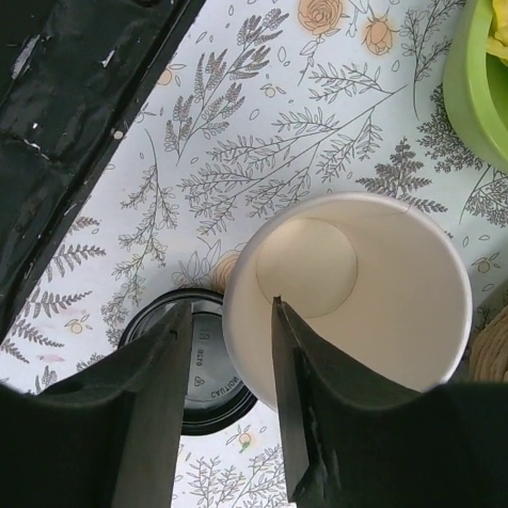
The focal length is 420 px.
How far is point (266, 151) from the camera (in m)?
0.265
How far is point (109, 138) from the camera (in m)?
0.268
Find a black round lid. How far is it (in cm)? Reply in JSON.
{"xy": [217, 400], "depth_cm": 27.3}
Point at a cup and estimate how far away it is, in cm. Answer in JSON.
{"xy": [361, 263], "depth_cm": 24.7}
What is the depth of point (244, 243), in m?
0.274
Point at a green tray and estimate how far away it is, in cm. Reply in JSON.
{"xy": [496, 117], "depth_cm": 18.3}
